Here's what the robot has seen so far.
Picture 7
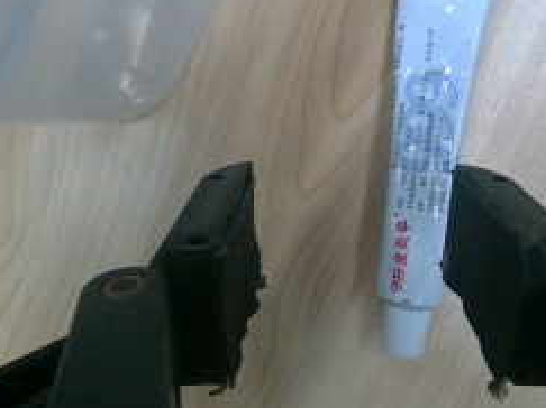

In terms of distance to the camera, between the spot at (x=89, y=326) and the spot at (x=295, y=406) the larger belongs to the spot at (x=295, y=406).
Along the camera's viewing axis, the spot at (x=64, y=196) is 180 mm out.
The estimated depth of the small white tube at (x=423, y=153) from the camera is 144 mm.
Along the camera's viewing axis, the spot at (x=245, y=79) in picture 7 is 164 mm out.
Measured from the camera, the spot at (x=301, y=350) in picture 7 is 176 mm away.
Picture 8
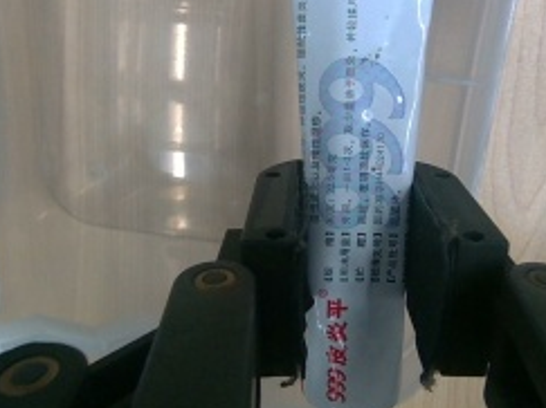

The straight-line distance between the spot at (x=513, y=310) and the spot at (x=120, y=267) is 228 mm.
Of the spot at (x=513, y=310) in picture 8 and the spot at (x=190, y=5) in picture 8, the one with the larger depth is the spot at (x=190, y=5) in picture 8.
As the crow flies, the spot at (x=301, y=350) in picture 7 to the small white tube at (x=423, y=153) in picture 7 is 83 mm.
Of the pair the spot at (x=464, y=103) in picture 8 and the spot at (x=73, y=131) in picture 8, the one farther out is the spot at (x=73, y=131) in picture 8.
